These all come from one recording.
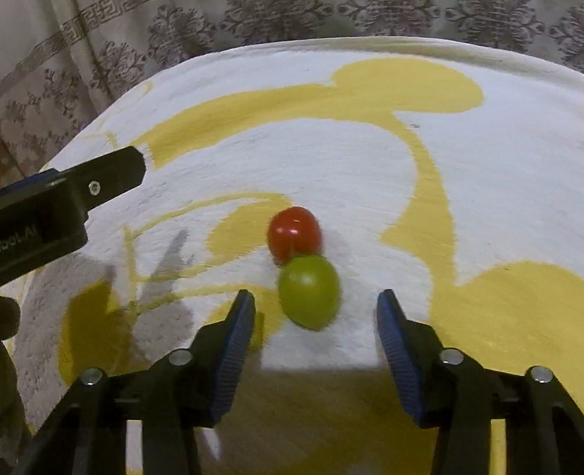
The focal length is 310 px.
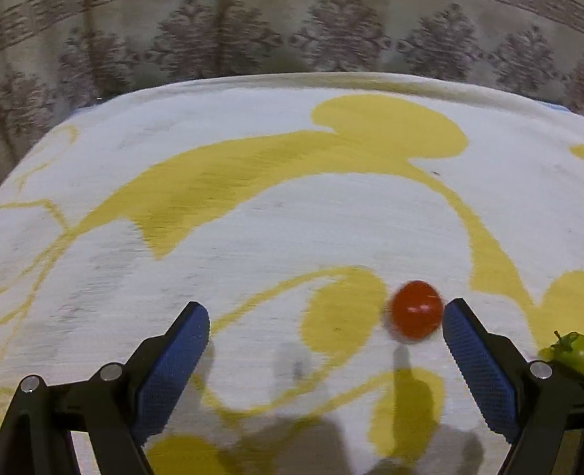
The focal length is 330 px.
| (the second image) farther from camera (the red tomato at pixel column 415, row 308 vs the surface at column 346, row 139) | the surface at column 346, row 139 |
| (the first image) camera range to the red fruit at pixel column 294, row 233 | 0.146 meters |
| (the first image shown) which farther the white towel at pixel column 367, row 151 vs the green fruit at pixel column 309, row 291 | the white towel |
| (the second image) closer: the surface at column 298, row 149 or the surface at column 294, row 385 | the surface at column 294, row 385 |
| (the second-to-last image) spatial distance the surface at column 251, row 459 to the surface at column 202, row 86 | 0.350 meters |
